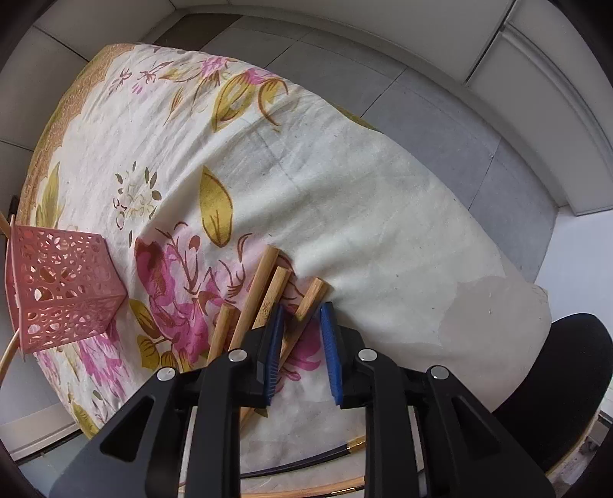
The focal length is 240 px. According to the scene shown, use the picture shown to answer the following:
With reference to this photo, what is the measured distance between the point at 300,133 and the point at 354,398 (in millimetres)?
136

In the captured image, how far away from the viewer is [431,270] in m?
0.115

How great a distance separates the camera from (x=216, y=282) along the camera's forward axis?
137 millimetres

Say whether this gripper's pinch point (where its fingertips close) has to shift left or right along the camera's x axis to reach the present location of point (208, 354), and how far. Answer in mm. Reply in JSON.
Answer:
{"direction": "left", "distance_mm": 63}

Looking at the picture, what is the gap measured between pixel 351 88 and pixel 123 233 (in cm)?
52.9

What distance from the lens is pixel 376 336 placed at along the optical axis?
12.0 centimetres

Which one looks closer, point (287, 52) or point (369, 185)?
point (369, 185)

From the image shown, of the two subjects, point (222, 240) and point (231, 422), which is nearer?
point (231, 422)

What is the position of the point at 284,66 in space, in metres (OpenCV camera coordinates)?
(-0.047, -0.476, 0.462)

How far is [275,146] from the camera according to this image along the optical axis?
5.15 inches

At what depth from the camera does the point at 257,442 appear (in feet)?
0.430

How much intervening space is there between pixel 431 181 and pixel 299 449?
19.8cm

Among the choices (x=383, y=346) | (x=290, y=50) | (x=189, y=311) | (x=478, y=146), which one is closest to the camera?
(x=383, y=346)

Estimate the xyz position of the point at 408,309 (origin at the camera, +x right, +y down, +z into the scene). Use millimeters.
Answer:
(58, 30, 117)

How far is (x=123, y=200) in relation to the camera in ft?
0.503

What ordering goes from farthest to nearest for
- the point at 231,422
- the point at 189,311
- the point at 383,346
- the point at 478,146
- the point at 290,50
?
the point at 290,50, the point at 478,146, the point at 189,311, the point at 383,346, the point at 231,422

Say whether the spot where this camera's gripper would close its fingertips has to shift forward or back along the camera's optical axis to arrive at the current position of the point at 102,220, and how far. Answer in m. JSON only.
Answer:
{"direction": "forward", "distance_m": 0.030}

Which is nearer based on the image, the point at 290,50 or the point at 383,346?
the point at 383,346

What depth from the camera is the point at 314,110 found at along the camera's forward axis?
128 mm

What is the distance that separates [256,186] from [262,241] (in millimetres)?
33

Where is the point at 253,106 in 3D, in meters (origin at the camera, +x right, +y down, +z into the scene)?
(-0.033, -0.099, 0.134)

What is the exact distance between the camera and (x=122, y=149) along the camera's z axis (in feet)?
0.516

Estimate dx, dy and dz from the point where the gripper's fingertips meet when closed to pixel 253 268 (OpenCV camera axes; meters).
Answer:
(-0.029, -0.028, 0.003)

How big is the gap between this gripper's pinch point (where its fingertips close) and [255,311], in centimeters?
2.8

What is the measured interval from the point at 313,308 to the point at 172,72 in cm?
24.6

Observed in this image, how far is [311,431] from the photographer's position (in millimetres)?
125

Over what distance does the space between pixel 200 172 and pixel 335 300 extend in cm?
11.4
